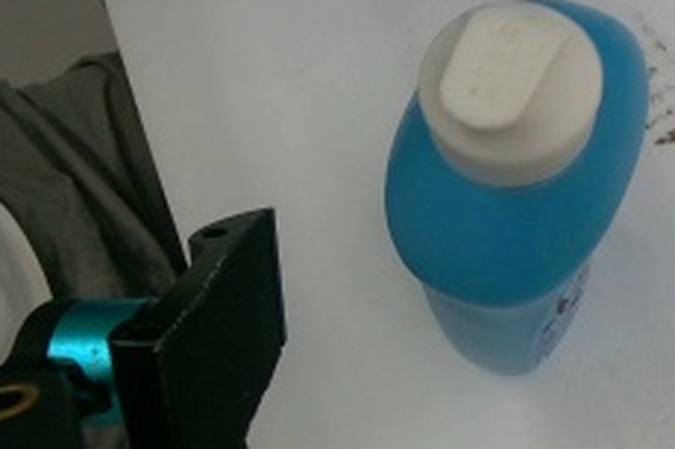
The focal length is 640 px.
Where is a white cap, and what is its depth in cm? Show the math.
Location: (512, 63)
Edge pixels: (510, 4), (510, 186)
Size in the image = 186 − 4 = 182 px
True size ≈ 3.1 cm
Distance = focal length × true size / size in the image = 640 × 3.1 / 182 = 10.9 cm
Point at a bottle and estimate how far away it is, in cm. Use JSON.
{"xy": [520, 127], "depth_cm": 10.4}
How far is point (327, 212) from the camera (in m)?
0.32
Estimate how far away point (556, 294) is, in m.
0.14
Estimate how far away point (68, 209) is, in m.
0.36
